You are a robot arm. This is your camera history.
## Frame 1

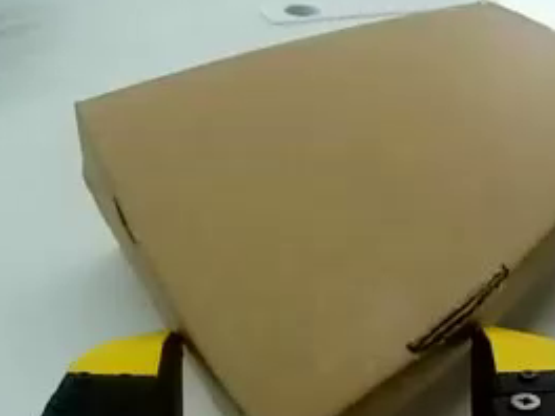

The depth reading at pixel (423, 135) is 15.2 centimetres.
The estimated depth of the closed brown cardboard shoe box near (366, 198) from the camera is 12.8 centimetres.
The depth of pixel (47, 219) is 24.6 centimetres.
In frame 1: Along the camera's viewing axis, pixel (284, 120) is 15.7 centimetres out.
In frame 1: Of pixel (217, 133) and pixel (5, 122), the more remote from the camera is pixel (5, 122).
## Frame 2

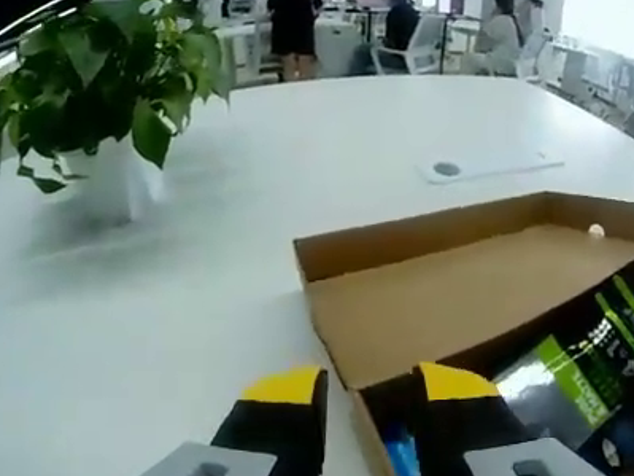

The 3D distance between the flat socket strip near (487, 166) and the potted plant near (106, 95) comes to 53.9 centimetres.
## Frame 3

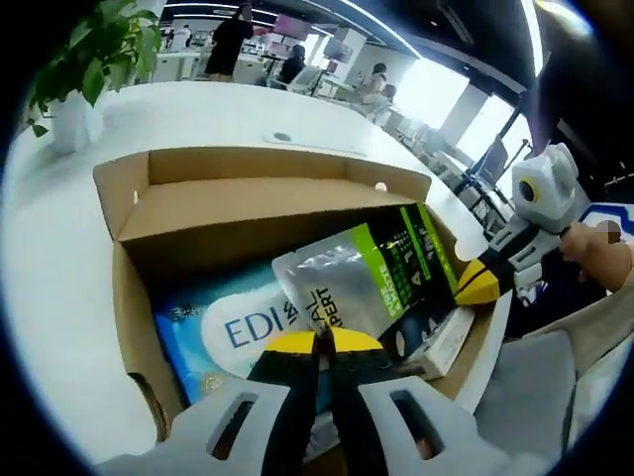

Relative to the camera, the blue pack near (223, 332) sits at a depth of 10.7 centimetres.
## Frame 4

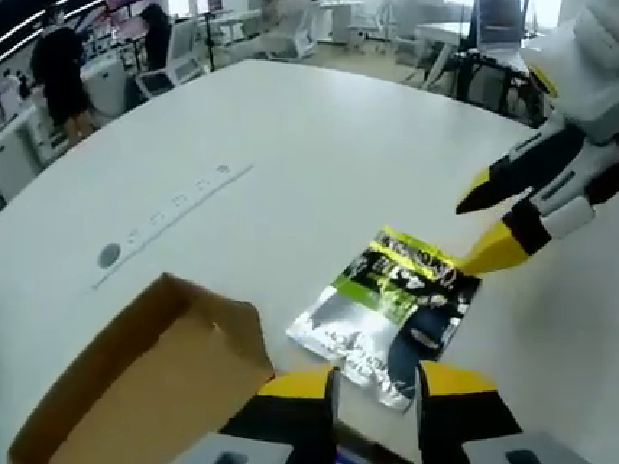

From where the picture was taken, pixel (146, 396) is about 20.0 centimetres away.
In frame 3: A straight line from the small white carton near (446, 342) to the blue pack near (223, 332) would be 16.9 centimetres long.
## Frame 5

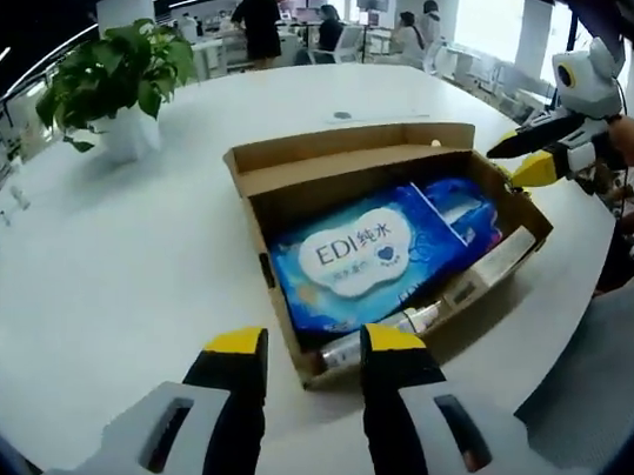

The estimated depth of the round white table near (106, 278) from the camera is 23.5 centimetres.
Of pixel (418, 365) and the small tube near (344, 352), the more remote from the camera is the small tube near (344, 352).
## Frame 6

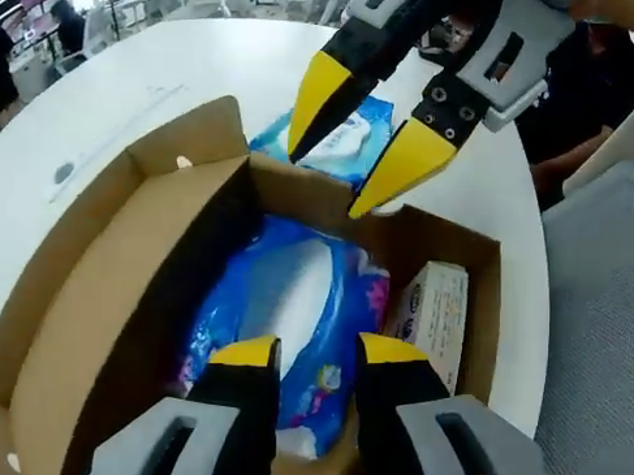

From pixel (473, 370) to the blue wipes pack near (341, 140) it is 21.6 centimetres.
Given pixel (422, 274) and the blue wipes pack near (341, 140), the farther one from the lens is the blue wipes pack near (341, 140).
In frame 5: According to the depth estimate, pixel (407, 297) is 20.5 centimetres from the camera.
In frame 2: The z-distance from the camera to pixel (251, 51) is 270.5 centimetres.
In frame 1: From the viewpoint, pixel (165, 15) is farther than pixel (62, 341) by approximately 28.0 centimetres.
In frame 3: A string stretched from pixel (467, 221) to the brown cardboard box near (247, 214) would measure 71.8 centimetres.
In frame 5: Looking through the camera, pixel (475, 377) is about 17.7 centimetres away.
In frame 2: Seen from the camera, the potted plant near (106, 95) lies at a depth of 28.6 centimetres.
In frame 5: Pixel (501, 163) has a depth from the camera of 41.6 centimetres.
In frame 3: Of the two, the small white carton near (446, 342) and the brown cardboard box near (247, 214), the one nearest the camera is the brown cardboard box.
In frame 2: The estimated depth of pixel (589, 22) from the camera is 303.2 centimetres.
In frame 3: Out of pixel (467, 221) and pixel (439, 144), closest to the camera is pixel (467, 221).
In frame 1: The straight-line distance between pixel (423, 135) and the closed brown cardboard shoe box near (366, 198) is 4.2 centimetres.
